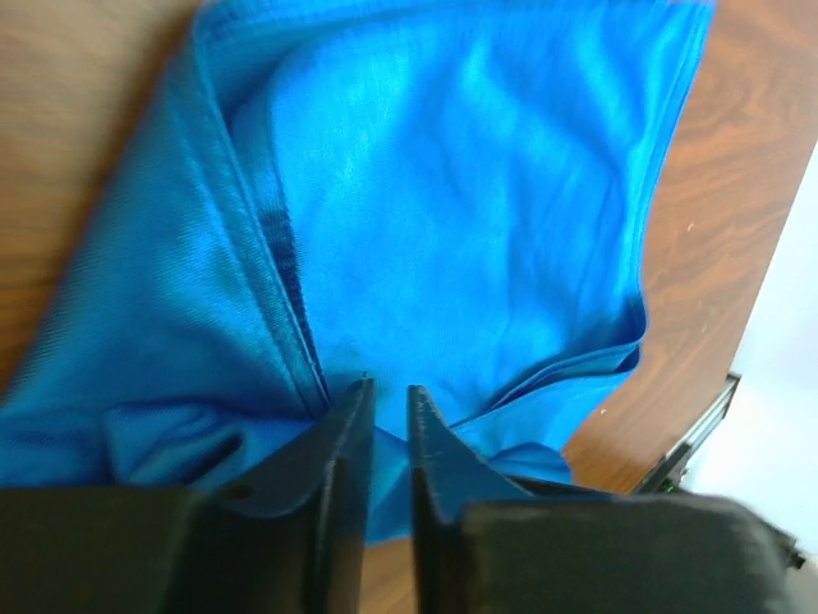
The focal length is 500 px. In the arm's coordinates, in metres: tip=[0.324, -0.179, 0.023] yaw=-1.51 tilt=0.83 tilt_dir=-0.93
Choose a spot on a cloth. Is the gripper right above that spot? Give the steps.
Cloth: pixel (396, 191)
Where the gripper would land: (363, 376)
Gap right in the picture ≈ 0.015 m
Gap up in the picture ≈ 0.055 m
Picture right, in the arm's axes = (cos(yaw), sin(yaw)) = (cos(-1.51), sin(-1.51)) = (0.061, -0.998)
Picture up, in the arm's axes = (-sin(yaw), cos(yaw)) = (0.998, 0.061)
Move = gap right × picture right + gap up × picture up = 0.015 × (0.061, -0.998) + 0.055 × (0.998, 0.061) = (0.056, -0.012) m
New position = tip + move = (0.324, -0.179) + (0.056, -0.012) = (0.380, -0.191) m
Length of the move = √(0.056² + (-0.012)²) = 0.057 m
Lined up (within 0.02 m)? 0.057 ≥ 0.02, so no
